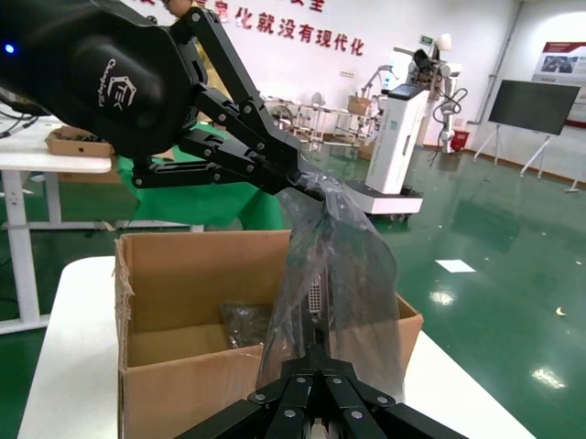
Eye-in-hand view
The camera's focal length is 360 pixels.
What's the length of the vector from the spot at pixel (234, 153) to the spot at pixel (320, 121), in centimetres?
approx. 584.3 centimetres
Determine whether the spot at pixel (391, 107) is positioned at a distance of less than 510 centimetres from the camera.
yes
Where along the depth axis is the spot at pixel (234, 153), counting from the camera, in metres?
approx. 0.217 metres
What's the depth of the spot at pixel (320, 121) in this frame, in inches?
approx. 229.2 inches
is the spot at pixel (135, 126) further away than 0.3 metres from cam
no
